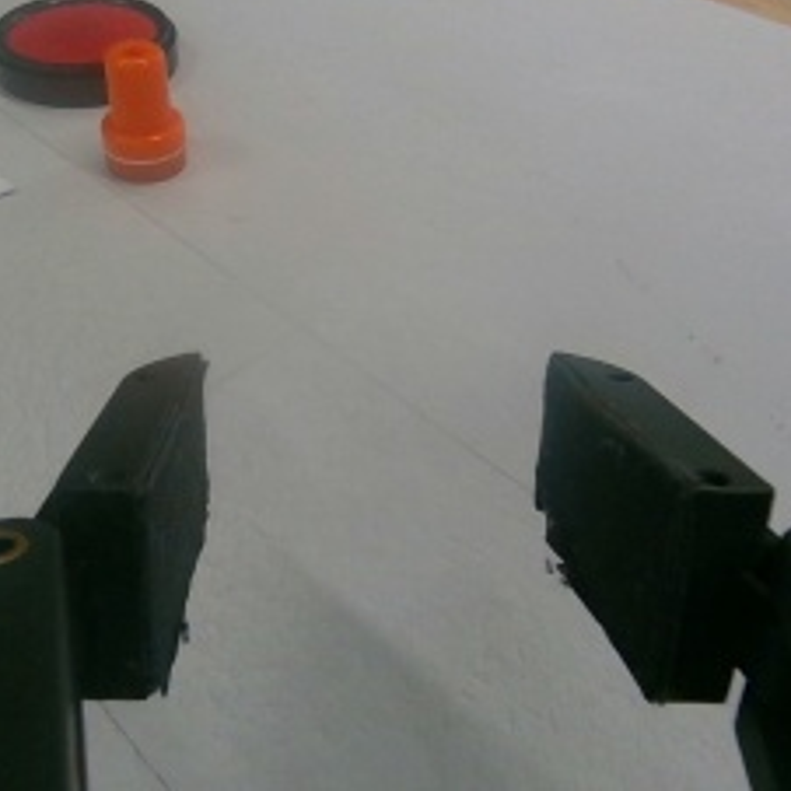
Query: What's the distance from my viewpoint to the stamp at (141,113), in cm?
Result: Looks like 22.7 centimetres.
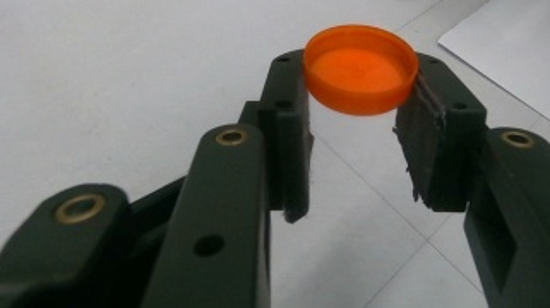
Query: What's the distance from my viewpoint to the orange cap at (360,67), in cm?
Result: Looks like 10.8 centimetres.
